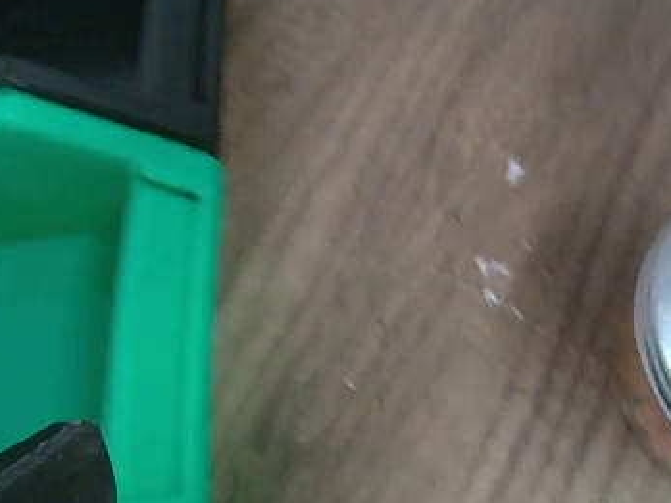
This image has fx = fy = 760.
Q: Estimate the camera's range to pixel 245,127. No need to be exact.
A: 293 millimeters
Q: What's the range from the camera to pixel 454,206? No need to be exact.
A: 266 millimeters
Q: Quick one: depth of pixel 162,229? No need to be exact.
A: 237 millimeters
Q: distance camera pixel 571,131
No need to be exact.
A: 265 millimeters
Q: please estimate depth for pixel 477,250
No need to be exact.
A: 259 millimeters
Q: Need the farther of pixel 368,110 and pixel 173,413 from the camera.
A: pixel 368,110
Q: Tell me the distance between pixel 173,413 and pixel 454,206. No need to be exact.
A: 114 millimeters
